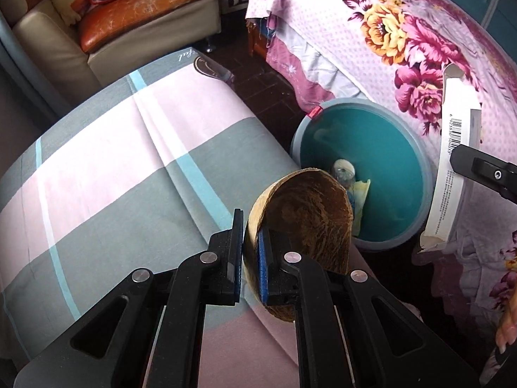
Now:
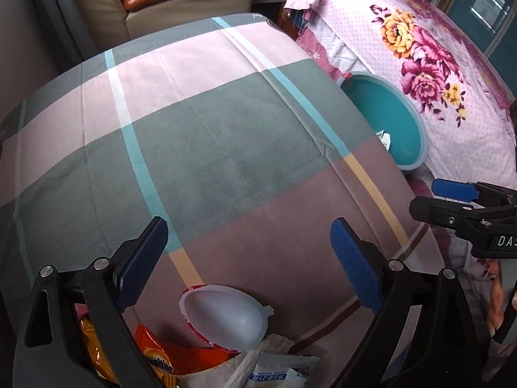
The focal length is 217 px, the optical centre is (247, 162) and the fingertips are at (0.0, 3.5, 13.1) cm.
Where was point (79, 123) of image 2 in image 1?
[24, 235]
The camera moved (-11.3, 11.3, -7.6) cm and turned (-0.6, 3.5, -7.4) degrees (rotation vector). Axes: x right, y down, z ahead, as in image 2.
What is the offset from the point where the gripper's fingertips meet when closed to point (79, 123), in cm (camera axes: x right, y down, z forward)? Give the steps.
Same point in image 1: (24, 235)
Lens distortion: too large to triangulate
Depth ≈ 22.4 cm
Right of the camera ≈ -22.6 cm
Down from the camera ≈ -5.2 cm
From the fingertips = (right, down, depth) − fingertips = (-22.6, -5.2, 22.4) − (0.0, 3.5, 13.1) = (-22.6, -8.7, 9.3) cm
If I closed now, would that point be between the fingertips? no
